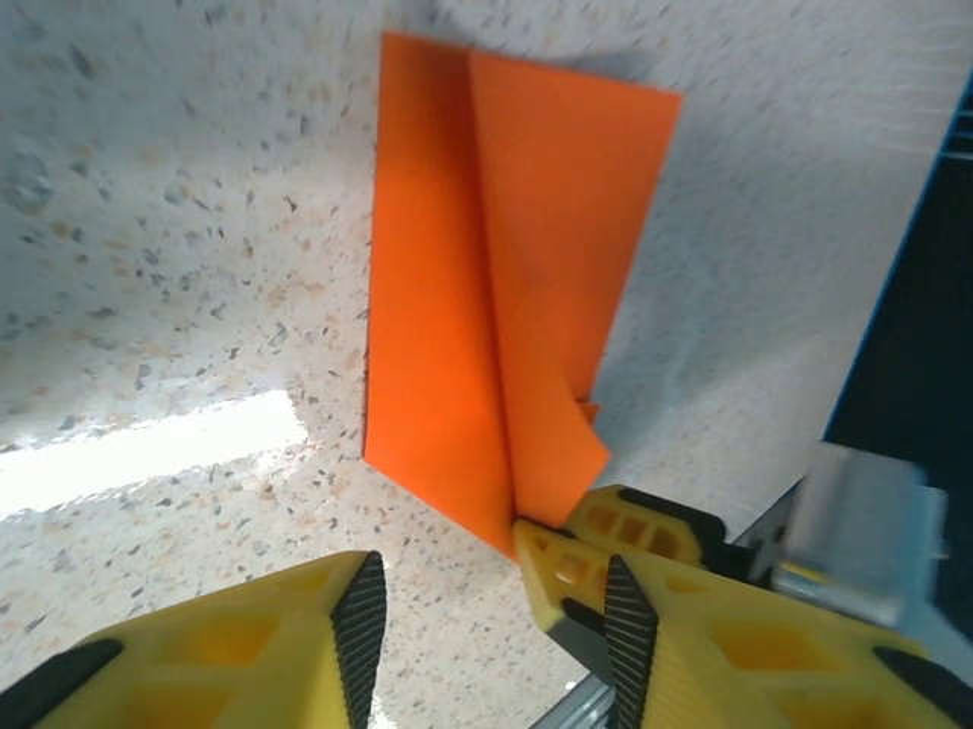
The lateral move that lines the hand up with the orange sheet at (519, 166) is 0.6 cm to the right.
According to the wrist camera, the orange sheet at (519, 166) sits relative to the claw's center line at 4.8 cm up.
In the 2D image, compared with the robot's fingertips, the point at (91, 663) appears lower.
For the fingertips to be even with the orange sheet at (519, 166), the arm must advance 9.7 cm.
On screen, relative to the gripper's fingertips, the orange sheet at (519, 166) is higher.
